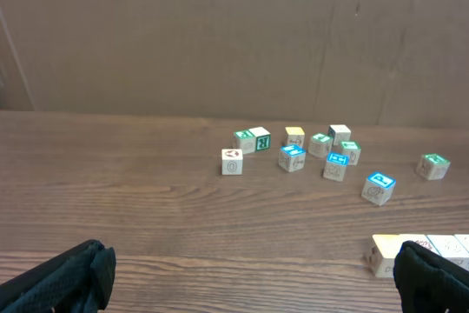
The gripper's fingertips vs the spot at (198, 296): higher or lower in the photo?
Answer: Higher
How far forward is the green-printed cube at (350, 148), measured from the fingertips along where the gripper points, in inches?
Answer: 13.8 inches
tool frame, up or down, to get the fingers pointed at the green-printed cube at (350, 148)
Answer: Down
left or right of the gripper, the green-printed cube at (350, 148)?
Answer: Right
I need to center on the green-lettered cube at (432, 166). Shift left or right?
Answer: Right
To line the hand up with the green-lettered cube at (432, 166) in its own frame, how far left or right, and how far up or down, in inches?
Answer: Right by 11.5 inches; down by 5.2 inches
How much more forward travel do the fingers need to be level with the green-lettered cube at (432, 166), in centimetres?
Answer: 31.3 centimetres
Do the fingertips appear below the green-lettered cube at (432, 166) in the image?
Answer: Yes
